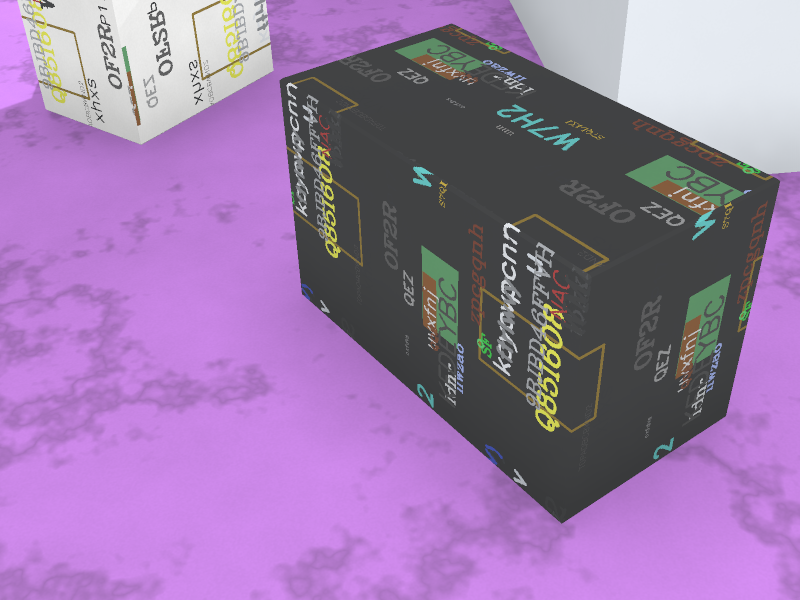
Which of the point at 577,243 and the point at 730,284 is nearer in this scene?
the point at 577,243

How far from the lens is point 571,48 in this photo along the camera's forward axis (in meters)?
0.428

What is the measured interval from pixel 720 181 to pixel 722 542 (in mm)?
90

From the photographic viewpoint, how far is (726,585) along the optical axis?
0.805 feet

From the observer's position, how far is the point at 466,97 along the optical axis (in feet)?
0.921

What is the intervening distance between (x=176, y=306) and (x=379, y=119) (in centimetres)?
10.8

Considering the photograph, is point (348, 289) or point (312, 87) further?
point (348, 289)

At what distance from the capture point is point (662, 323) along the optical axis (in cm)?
24.2

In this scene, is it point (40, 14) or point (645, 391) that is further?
point (40, 14)

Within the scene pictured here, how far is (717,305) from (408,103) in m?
0.098

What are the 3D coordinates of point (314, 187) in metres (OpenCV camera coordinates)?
(-0.025, -0.033, 0.303)

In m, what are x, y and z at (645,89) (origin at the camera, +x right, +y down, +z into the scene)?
(0.089, -0.076, 0.369)

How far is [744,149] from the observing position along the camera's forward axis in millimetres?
389

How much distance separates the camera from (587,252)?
0.220 meters

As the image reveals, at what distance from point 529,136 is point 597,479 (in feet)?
0.294

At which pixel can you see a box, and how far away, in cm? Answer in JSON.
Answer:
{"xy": [525, 255], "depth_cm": 22.9}

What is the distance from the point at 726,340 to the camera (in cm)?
26.7

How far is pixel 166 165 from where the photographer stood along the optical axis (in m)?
0.414
